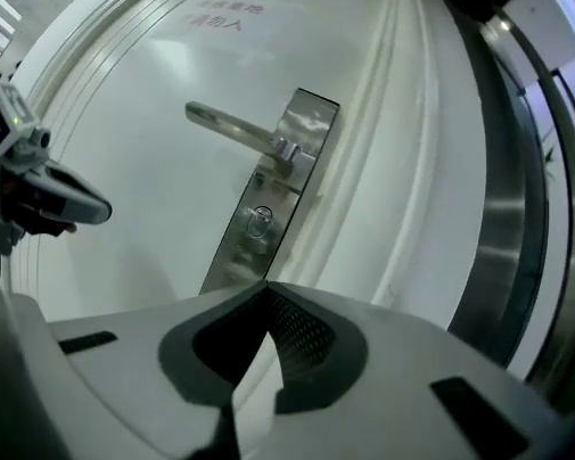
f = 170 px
Q: Next, the distance between point [226, 251] and the lever located at [232, 128]. (Unit: inches)
Write absent for anything that's not in the picture.
A: 5.6 inches.
